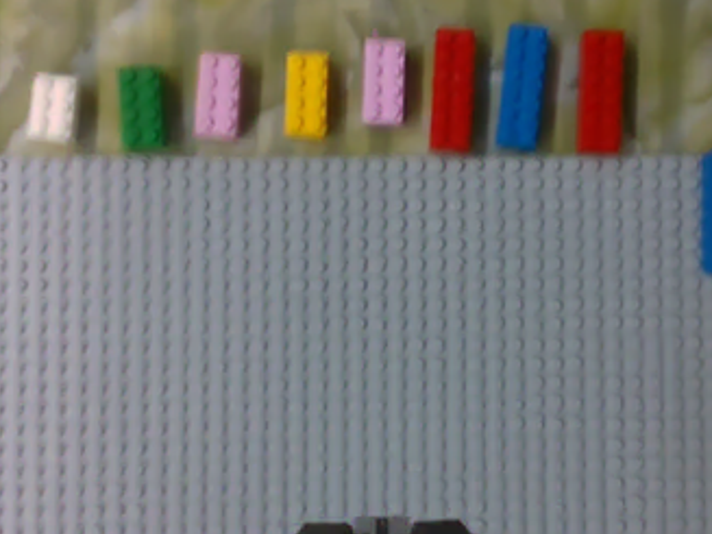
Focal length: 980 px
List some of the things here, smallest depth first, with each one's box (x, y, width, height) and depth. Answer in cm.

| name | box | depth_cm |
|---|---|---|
| green lego brick | [118, 65, 47, 88] | 37.3 |
| pink lego brick | [194, 52, 48, 87] | 37.6 |
| yellow lego brick | [285, 52, 44, 87] | 37.6 |
| red lego brick | [431, 28, 46, 127] | 37.7 |
| pink lego brick | [364, 37, 41, 89] | 37.8 |
| red lego brick | [577, 31, 48, 124] | 37.8 |
| blue lego brick | [496, 24, 53, 129] | 37.8 |
| white lego brick | [26, 74, 52, 70] | 38.0 |

